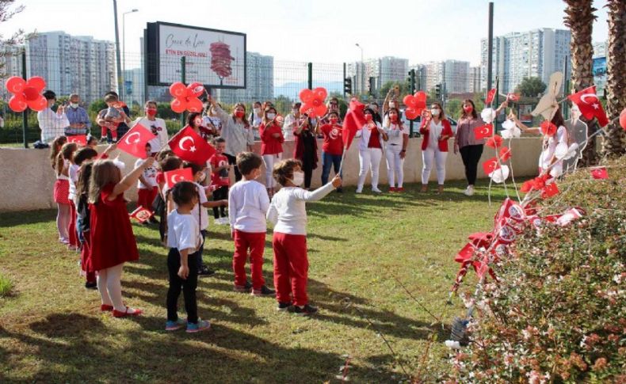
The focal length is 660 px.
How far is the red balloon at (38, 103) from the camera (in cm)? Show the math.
Opposite edges: (28, 107), (46, 99)
True size ~ 28.3 cm
Size in pixels = sqrt((46 - 28)**2 + (107 - 99)**2) = 20 px
Depth = focal length * true size / size in pixels = 660 * 28.3 / 20 = 933.9 cm
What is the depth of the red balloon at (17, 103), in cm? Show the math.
Opposite edges: (8, 104), (27, 104)
True size ~ 26.4 cm
Size in pixels = 27 - 8 = 19 px
Depth = focal length * true size / size in pixels = 660 * 26.4 / 19 = 917.1 cm
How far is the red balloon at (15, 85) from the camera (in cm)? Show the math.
Opposite edges: (5, 84), (26, 84)
True size ~ 28.9 cm
Size in pixels = 26 - 5 = 21 px
Depth = focal length * true size / size in pixels = 660 * 28.9 / 21 = 908.3 cm
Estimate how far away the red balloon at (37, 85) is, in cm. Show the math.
Opposite edges: (26, 84), (46, 84)
True size ~ 27.5 cm
Size in pixels = 46 - 26 = 20 px
Depth = focal length * true size / size in pixels = 660 * 27.5 / 20 = 907.5 cm
